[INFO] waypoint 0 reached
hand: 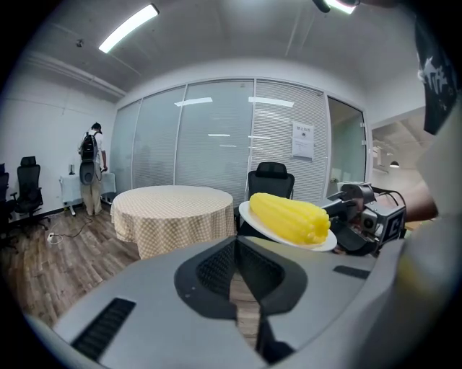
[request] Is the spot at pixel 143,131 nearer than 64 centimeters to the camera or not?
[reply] no
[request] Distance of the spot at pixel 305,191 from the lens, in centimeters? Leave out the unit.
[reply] 130
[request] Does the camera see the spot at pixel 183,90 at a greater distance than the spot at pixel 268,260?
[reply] yes
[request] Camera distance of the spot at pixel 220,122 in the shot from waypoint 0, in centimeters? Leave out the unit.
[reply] 137
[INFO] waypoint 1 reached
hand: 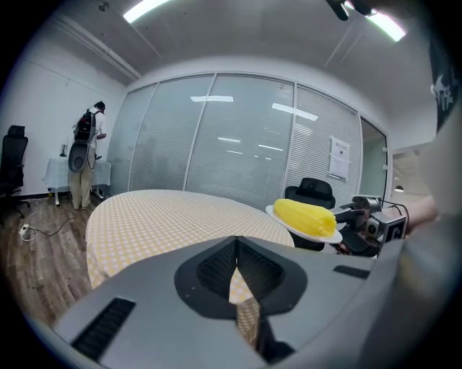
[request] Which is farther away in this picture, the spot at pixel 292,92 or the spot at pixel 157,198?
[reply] spot at pixel 292,92
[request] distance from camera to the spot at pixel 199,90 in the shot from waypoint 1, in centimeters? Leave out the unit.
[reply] 119
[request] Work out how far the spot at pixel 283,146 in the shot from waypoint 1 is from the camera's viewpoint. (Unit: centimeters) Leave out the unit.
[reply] 109
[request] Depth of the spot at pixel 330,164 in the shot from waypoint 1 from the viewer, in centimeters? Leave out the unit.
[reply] 101
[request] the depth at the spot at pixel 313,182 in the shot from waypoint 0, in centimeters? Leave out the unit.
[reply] 128
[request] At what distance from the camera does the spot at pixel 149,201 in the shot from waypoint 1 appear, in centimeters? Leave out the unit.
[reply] 51
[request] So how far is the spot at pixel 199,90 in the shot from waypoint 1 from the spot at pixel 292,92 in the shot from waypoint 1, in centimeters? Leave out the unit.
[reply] 124
